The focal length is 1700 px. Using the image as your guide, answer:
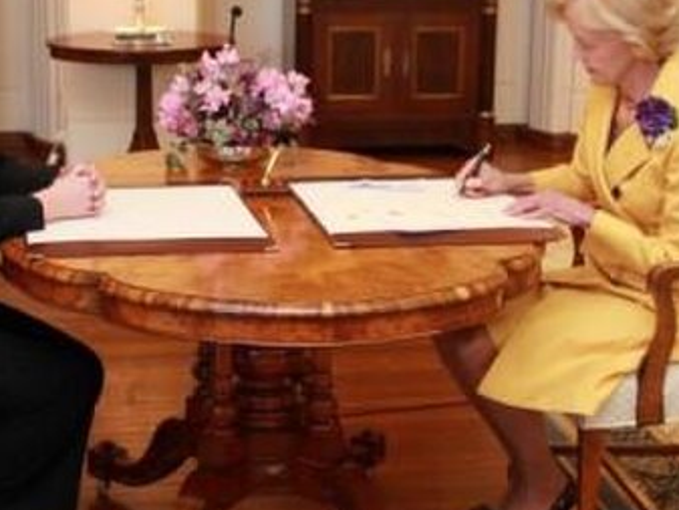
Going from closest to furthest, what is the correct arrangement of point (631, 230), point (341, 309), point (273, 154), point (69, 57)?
1. point (341, 309)
2. point (631, 230)
3. point (273, 154)
4. point (69, 57)

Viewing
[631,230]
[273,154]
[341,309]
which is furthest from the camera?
[273,154]

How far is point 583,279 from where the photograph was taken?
3.37 metres

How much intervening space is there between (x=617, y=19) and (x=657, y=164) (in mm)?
272

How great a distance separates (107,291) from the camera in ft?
8.76

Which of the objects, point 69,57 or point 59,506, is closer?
point 59,506

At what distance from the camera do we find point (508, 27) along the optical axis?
8346mm

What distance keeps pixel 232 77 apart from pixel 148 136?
306 cm

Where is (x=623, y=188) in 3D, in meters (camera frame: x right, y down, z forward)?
(0.53, -0.12, 3.23)

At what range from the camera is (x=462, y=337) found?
332 centimetres

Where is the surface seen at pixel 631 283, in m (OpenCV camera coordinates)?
(0.55, 0.05, 3.25)

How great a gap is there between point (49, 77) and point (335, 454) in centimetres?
460

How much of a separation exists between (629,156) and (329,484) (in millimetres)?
830

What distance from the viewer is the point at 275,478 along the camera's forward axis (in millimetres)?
3182

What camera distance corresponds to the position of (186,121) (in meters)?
3.53

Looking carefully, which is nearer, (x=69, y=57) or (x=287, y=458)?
(x=287, y=458)

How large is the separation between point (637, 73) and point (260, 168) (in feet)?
2.76

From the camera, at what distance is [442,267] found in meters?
2.81

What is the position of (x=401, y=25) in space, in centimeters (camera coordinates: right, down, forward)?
(28, -103, 768)

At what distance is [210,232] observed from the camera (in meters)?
2.95

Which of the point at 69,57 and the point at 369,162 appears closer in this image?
the point at 369,162

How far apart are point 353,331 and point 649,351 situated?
0.74m

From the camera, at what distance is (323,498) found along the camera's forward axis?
3.19 m
